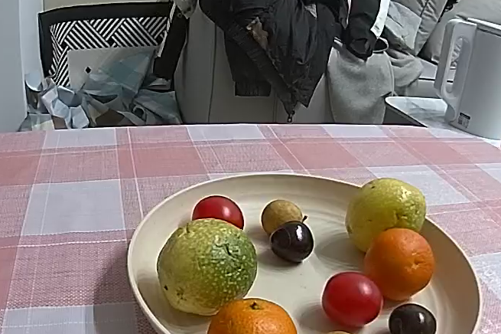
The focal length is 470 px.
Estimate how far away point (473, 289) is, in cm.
23.3
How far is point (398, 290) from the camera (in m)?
0.24
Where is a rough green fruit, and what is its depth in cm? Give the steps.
Position in the image: (207, 263)
Endpoints: (162, 289), (250, 240)
Apparent size = sqrt((250 - 162)^2 + (289 - 240)^2) = 101 px
True size: about 4.8 cm
Depth = focal length * true size / apparent size = 470 * 4.8 / 101 = 22.3 cm
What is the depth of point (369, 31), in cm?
118.7
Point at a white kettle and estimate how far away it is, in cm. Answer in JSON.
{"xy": [479, 60], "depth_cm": 76.7}
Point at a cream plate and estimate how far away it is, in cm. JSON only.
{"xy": [454, 298], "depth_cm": 24.4}
